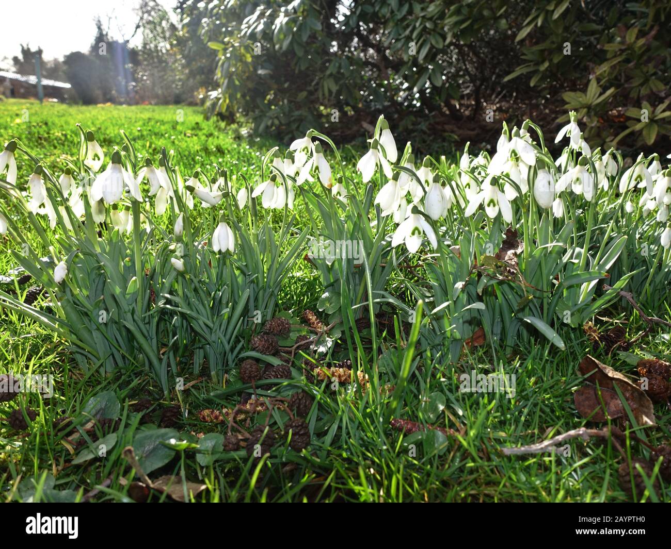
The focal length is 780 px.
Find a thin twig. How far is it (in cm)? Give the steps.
Position in the image: (561, 439)
Edge pixels: (502, 451), (621, 432)
Size in pixels = sqrt((621 - 502)**2 + (451 - 432)**2) = 121 px
Physical size ~ 5.1 cm
Depth = focal length * physical size / size in pixels = 780 * 5.1 / 121 = 32.9 cm
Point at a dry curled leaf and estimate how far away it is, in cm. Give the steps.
Position in the image: (610, 395)
Edge pixels: (578, 369), (654, 418)
Size in pixels = sqrt((654 - 578)**2 + (418 - 369)**2) = 90 px
Physical size ~ 4.3 cm
Depth = focal length * physical size / size in pixels = 780 * 4.3 / 90 = 37.3 cm
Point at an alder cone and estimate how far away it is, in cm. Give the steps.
Position in the image: (636, 478)
Edge pixels: (632, 459), (640, 499)
Size in pixels = sqrt((640 - 632)**2 + (499 - 459)**2) = 41 px
Physical size ~ 1.7 cm
Depth = focal length * physical size / size in pixels = 780 * 1.7 / 41 = 32.3 cm
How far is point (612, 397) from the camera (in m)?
0.37
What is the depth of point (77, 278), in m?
0.40
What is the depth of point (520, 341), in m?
0.43
